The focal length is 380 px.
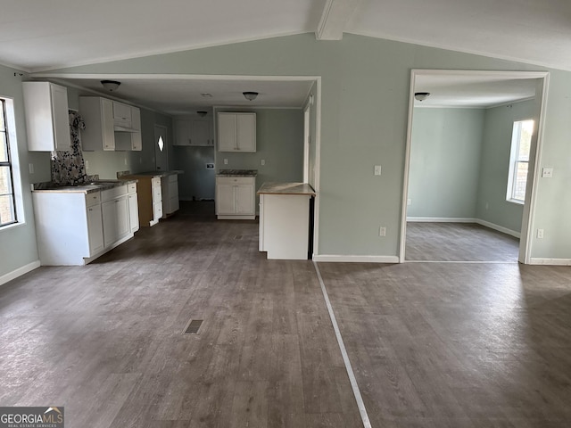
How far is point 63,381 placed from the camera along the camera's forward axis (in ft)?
7.41

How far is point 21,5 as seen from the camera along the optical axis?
106 inches

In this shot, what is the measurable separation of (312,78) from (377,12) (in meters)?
1.06

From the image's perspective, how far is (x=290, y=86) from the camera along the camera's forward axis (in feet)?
17.1

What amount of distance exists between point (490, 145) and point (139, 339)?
23.2 feet

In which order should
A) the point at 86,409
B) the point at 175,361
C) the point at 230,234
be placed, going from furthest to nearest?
the point at 230,234 > the point at 175,361 > the point at 86,409

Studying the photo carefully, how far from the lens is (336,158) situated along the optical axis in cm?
462

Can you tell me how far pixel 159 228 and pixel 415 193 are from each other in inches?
197

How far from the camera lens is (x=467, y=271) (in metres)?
4.50

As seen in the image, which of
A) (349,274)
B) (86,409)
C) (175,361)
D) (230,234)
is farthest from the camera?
(230,234)

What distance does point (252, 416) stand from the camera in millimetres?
1978

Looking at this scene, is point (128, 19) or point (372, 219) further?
point (372, 219)

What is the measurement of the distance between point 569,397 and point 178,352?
2.36 m

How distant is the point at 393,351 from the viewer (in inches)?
104

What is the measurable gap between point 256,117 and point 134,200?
308cm

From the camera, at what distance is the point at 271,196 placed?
4.79 metres

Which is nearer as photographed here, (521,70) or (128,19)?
(128,19)

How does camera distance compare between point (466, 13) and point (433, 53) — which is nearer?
point (466, 13)

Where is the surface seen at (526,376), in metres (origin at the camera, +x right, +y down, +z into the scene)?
(1.48, 1.00, 2.35)

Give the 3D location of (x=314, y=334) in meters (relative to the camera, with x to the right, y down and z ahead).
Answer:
(0.22, 0.91, 2.87)

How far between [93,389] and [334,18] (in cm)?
360

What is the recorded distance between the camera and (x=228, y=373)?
2359 mm

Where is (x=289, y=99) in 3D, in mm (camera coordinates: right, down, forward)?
(70, -2004, 6703)
